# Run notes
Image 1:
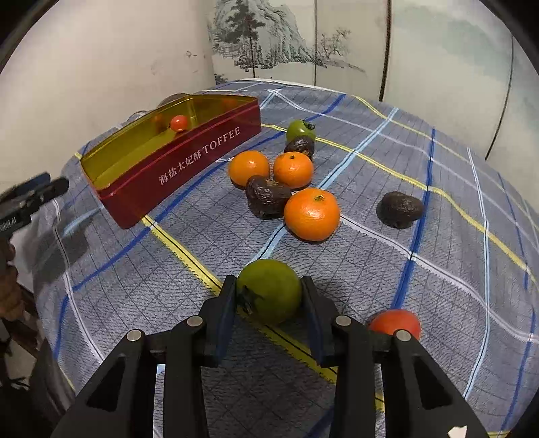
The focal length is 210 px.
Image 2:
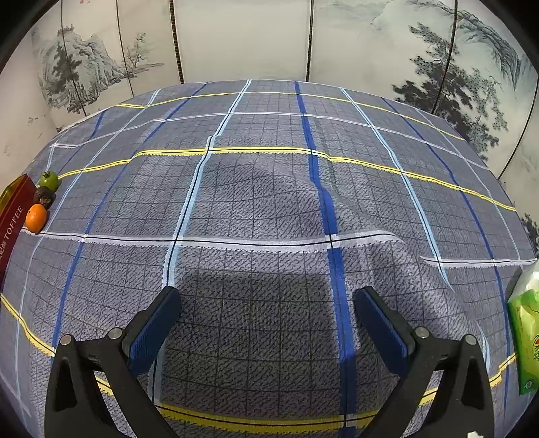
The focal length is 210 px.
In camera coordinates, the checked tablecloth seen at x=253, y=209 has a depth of 5.8 inches.
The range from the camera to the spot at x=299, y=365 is 3.5 inches.
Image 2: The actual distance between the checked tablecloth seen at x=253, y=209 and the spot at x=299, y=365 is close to 4.2 inches.
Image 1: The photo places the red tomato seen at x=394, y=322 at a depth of 3.4 inches.
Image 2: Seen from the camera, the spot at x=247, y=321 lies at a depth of 4.1 inches.
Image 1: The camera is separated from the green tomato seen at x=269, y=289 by 3.9 inches.
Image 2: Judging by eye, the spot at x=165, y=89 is 13.7 inches from the camera.
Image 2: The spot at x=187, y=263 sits 4.9 inches from the camera.
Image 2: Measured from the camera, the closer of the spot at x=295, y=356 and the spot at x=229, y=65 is the spot at x=295, y=356.
